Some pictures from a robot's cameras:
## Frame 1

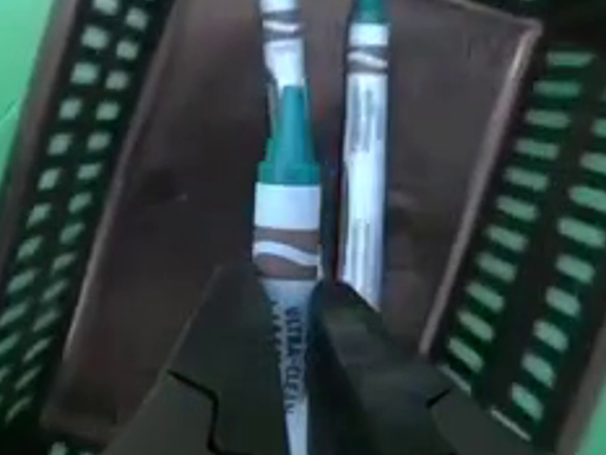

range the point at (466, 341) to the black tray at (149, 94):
9.1 cm
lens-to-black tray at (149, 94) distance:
19.0 cm
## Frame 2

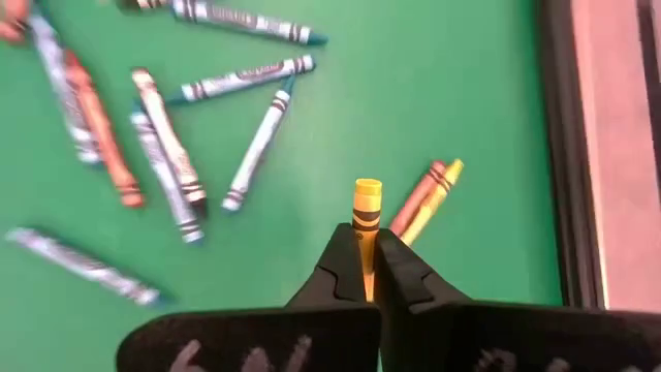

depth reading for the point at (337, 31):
20.5 cm
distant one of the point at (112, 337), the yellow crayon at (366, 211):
The point at (112, 337)
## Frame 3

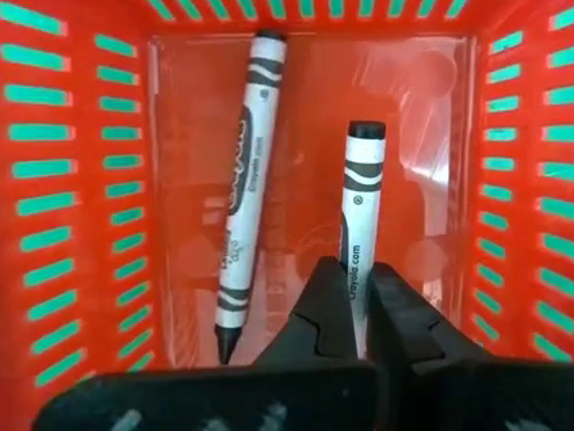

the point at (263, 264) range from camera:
13.0 cm
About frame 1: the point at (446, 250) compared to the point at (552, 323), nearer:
The point at (552, 323)
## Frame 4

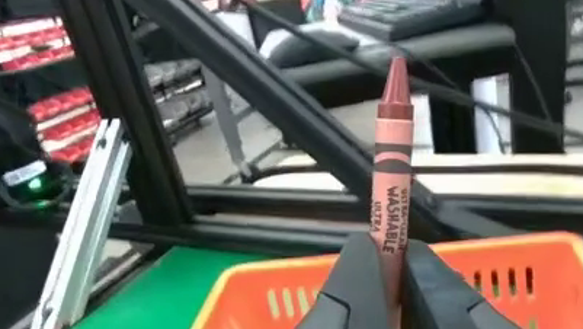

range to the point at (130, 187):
37.0 cm
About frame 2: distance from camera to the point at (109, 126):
18.4 cm
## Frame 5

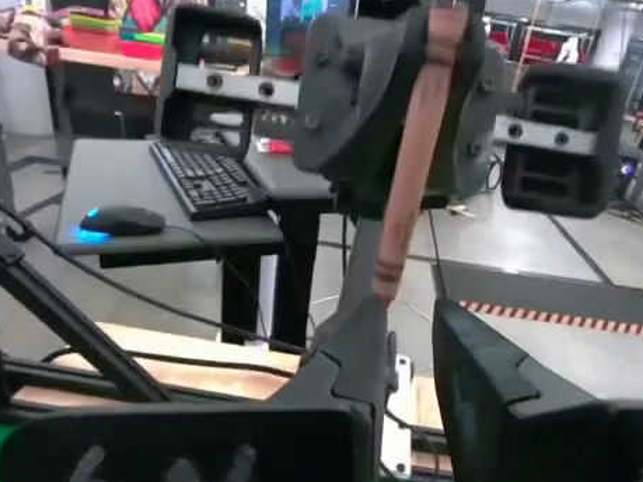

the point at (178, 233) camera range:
75.9 cm
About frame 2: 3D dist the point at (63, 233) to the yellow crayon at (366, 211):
17.9 cm
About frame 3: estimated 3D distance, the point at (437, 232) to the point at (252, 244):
5.2 cm
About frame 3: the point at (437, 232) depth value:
12.3 cm
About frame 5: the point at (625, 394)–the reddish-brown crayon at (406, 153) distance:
217.6 cm
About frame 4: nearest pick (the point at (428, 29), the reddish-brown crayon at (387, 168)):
The reddish-brown crayon at (387, 168)
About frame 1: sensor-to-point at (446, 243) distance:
20.3 cm
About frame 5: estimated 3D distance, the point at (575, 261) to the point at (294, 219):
271.5 cm
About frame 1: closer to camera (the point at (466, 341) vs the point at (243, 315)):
The point at (243, 315)
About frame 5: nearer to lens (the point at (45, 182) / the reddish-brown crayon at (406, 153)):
The reddish-brown crayon at (406, 153)
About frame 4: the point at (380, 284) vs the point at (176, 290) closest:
The point at (380, 284)
